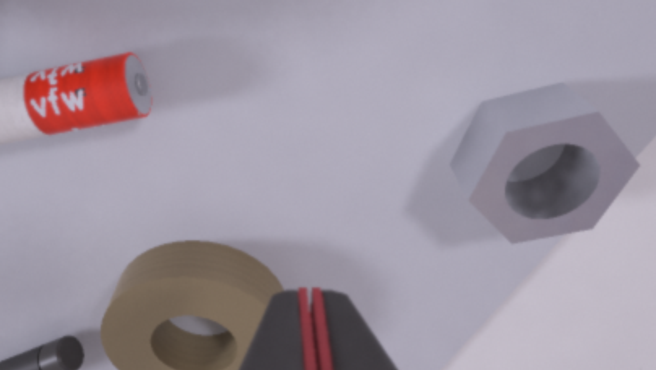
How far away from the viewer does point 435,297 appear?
196 mm

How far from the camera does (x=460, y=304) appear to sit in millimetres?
199

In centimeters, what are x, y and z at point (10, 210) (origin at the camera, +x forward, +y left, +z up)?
(16.4, 11.2, -0.9)

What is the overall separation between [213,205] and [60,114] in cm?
5.8

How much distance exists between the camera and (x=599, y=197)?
0.488 ft

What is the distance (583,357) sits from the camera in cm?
22.2

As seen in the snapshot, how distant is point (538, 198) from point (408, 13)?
69 mm

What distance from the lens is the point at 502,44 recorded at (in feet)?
0.473

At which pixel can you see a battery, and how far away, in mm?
(33, 104), 125 mm

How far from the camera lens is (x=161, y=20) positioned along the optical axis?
13.3cm

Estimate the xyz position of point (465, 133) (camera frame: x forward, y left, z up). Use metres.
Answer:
(0.158, -0.041, 0.016)

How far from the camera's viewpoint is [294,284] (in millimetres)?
189

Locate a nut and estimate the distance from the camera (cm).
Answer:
[557, 187], 16.0 cm

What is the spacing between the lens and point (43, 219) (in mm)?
167
